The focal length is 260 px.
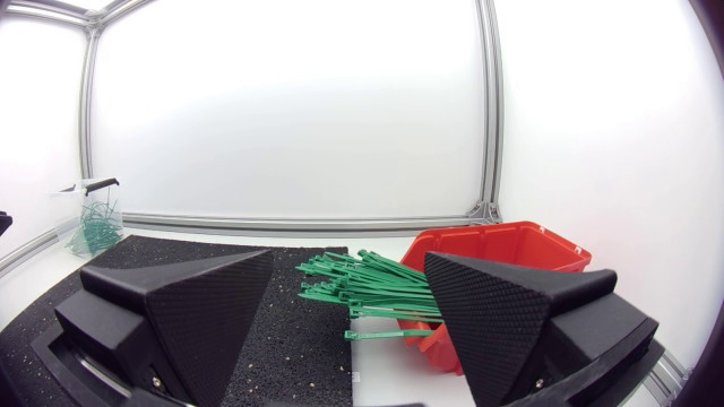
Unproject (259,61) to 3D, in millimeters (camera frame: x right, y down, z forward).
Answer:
(-229, -322, 555)

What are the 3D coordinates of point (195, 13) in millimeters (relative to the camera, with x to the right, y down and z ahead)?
(-452, -515, 506)

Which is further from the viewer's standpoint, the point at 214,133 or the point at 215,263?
the point at 214,133

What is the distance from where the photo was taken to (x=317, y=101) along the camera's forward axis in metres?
0.59

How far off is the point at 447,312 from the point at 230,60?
0.70 meters

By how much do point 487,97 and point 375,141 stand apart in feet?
1.04

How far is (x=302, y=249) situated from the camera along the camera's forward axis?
512mm

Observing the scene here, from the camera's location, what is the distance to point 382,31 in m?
0.55

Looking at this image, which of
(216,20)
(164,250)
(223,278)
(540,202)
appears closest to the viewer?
(223,278)

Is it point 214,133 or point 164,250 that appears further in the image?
point 214,133

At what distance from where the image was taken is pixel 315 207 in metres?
0.64

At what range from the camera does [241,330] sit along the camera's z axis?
0.245ft

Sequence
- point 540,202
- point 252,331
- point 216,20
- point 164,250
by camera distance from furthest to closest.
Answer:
point 216,20
point 164,250
point 540,202
point 252,331

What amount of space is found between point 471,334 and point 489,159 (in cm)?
61.9

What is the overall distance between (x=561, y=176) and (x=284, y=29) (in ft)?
2.28

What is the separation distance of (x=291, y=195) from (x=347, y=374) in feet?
1.56

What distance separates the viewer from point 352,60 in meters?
0.56

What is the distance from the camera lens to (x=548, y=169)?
15.61 inches

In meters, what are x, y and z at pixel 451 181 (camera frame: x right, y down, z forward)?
(0.261, -0.024, 0.634)

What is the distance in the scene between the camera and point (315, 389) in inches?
7.70

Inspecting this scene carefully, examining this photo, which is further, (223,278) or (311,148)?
(311,148)

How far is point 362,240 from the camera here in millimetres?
598

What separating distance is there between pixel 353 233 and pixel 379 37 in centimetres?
48.7
